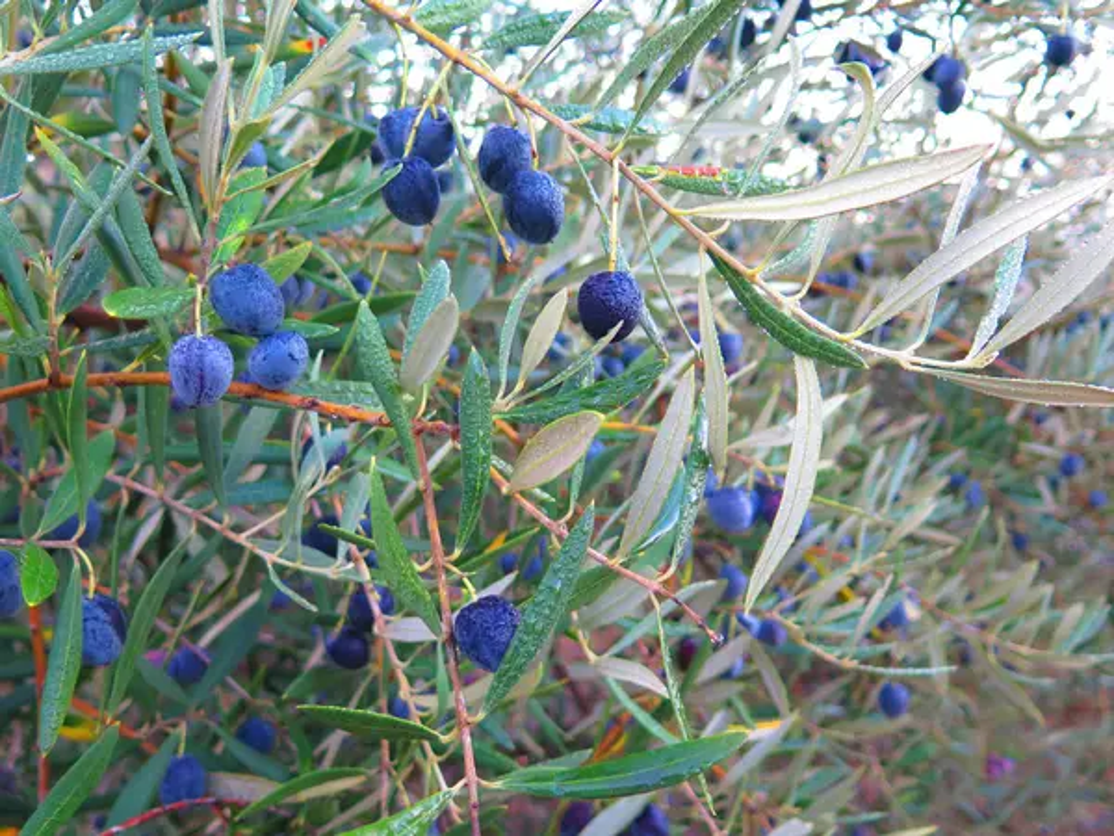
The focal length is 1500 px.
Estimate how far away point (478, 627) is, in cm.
24.3
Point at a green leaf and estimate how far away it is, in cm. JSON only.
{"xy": [626, 771], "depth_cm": 23.6}
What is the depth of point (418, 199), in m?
0.284
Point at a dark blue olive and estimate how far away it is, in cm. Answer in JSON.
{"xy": [487, 630], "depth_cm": 24.2}
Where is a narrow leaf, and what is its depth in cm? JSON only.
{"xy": [847, 190], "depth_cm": 22.9}
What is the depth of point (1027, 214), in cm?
23.3
